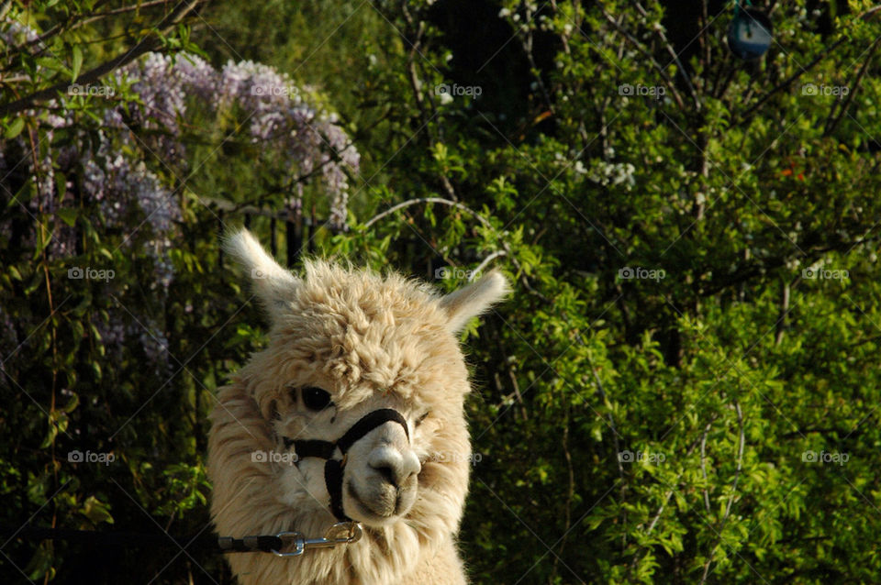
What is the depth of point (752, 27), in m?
8.125
